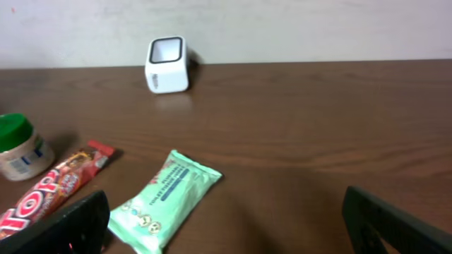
1. What direction, left or right, puts the gripper in line with the packet at 78,169?
left
2. Compute the distance along the gripper's forward axis from the finger tips to the packet at 78,169. Give it in metres.
0.191
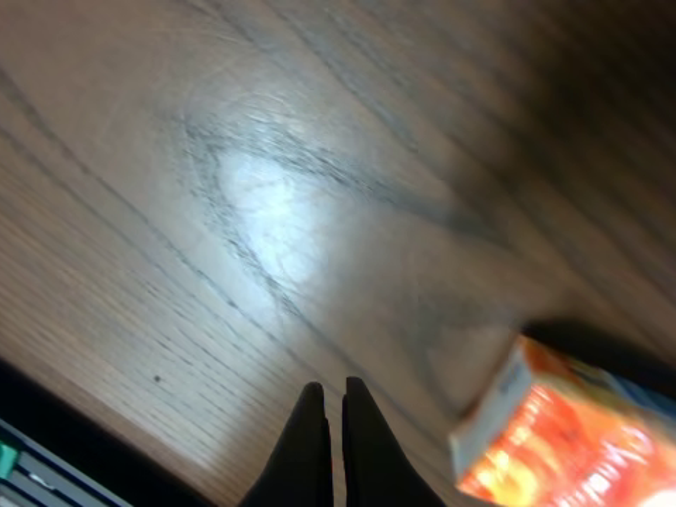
3. What direction, left or right, puts the gripper in line with the orange carton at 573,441?
right
4. Compute the distance along the gripper's forward axis from the finger tips to the orange carton. Give it in metres.
0.025
